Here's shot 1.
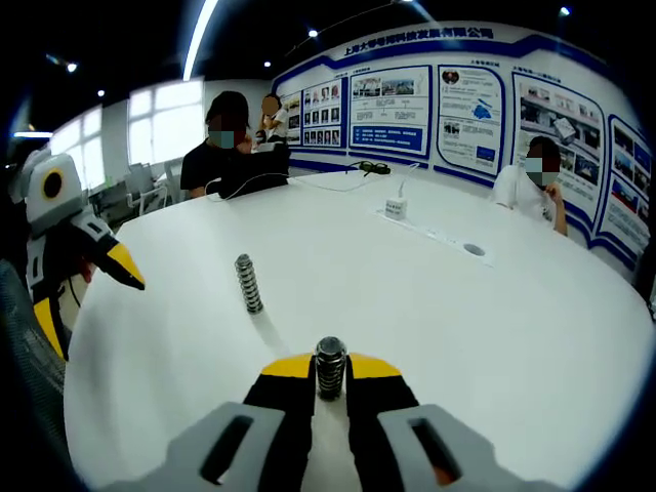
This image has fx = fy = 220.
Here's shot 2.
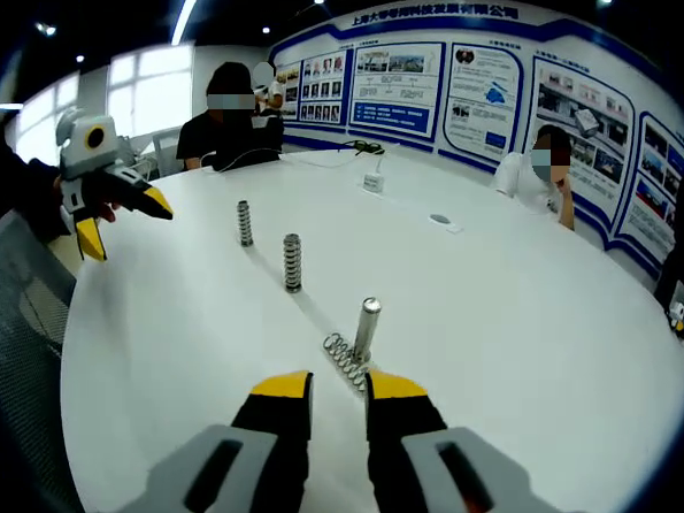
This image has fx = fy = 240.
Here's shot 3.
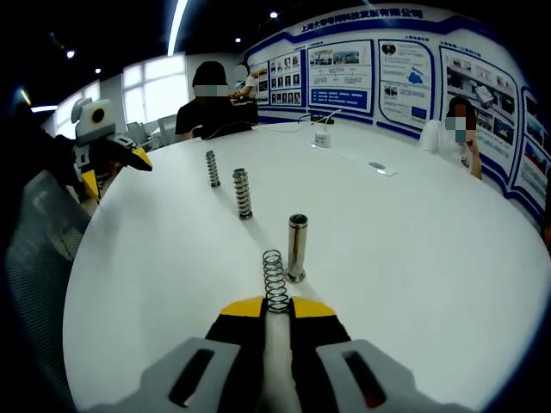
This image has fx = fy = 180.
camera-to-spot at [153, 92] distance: 2855 millimetres
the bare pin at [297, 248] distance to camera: 116 millimetres
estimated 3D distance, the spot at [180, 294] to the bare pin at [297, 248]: 101 millimetres
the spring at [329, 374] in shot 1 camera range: 105 millimetres
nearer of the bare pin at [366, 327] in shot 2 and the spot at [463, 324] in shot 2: The bare pin at [366, 327] in shot 2
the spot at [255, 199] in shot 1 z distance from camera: 527 millimetres
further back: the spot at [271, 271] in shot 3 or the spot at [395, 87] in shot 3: The spot at [395, 87] in shot 3
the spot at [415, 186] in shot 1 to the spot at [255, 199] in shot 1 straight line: 571 millimetres
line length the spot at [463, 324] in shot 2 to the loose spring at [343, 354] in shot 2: 122 millimetres
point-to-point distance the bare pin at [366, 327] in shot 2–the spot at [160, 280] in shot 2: 230 millimetres
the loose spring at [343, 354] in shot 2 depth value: 173 millimetres
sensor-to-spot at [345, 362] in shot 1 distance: 107 millimetres
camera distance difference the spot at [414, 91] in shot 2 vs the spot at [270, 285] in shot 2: 1670 millimetres
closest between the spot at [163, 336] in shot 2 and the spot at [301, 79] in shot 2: The spot at [163, 336] in shot 2
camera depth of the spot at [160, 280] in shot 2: 216 millimetres
